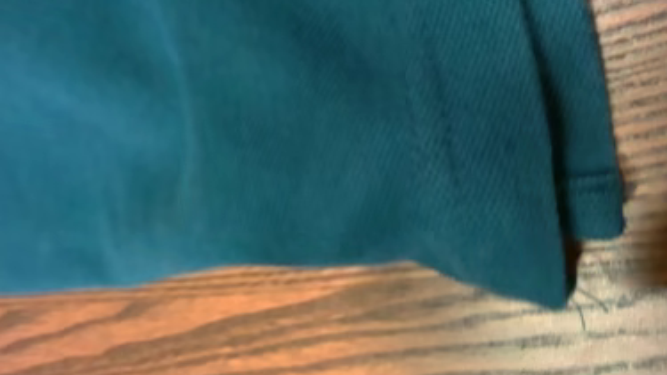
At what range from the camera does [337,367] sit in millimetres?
155

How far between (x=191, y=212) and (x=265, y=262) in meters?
0.022

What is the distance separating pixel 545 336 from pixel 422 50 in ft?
0.216

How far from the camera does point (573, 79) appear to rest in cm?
9.6

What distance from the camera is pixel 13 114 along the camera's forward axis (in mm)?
174

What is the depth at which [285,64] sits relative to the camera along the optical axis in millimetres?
120

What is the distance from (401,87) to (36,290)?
0.155 m

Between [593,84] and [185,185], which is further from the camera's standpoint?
[185,185]

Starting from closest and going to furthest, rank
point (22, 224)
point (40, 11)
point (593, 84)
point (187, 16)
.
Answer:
point (593, 84) → point (187, 16) → point (40, 11) → point (22, 224)

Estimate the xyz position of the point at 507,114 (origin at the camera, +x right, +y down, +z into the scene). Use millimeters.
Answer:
(32, -13, 102)

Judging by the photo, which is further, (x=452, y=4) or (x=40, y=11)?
(x=40, y=11)

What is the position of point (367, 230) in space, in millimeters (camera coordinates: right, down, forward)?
(8, 9, 127)

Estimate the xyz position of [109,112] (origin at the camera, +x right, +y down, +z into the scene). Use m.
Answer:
(-0.055, -0.018, 0.150)

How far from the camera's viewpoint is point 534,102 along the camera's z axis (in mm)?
99

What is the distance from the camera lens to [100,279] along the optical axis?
0.609 feet

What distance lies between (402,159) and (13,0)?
0.352 ft

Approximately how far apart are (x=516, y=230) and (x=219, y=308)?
9.6 cm

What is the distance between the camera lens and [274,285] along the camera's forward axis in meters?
0.155

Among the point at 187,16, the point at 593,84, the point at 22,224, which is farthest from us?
the point at 22,224

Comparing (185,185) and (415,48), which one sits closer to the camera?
(415,48)

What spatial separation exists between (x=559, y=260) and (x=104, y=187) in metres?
0.123

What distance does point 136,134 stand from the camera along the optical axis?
0.150 metres

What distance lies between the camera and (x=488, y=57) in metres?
0.101
